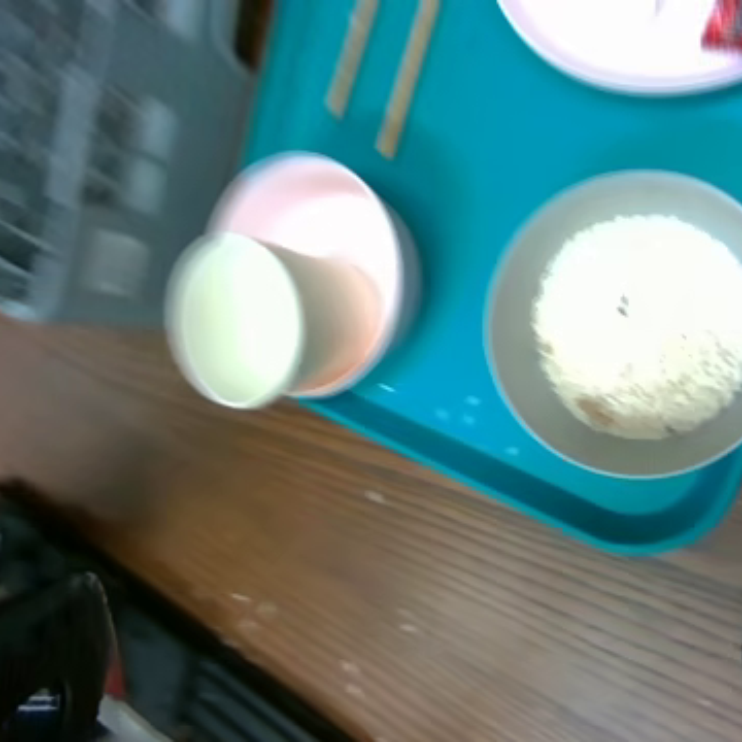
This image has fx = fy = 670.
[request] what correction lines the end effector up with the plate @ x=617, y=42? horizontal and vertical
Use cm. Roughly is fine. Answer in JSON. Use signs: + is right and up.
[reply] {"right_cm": 8, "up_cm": 8}
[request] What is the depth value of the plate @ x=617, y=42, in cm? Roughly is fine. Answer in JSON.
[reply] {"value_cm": 29}
